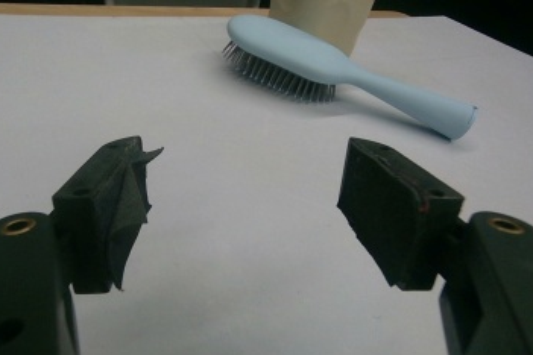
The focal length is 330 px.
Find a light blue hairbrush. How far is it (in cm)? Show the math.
Pixel: (283, 56)
Endpoints: (229, 36), (463, 133)
Size in the image = sqrt((463 - 229)^2 + (133 - 36)^2) = 253 px
True size: about 21.0 cm
Depth = focal length * true size / size in the image = 330 * 21.0 / 253 = 27.4 cm
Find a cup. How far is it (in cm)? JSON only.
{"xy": [331, 18], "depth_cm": 31.1}
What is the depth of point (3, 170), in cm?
17.9
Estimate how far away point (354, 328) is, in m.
0.147
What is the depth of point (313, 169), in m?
0.225
